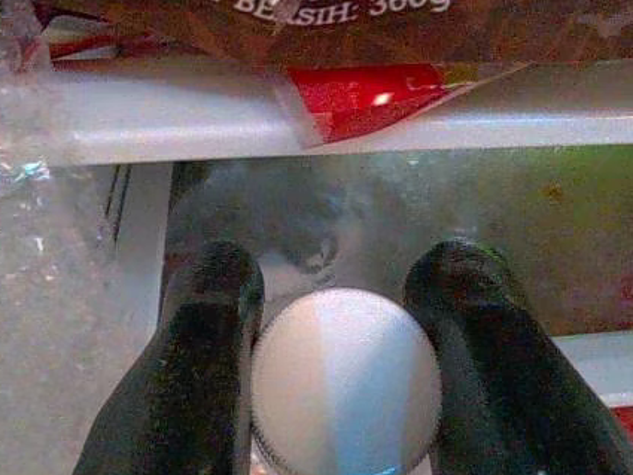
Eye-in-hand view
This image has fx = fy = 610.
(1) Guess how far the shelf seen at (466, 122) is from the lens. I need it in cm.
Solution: 13.8
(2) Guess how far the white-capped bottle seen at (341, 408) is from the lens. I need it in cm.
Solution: 7.6
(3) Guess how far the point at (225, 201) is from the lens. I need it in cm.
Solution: 41.5
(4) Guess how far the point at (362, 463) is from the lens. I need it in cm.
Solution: 7.5
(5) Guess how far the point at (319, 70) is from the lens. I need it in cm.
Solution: 13.5
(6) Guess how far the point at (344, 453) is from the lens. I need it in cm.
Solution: 7.5
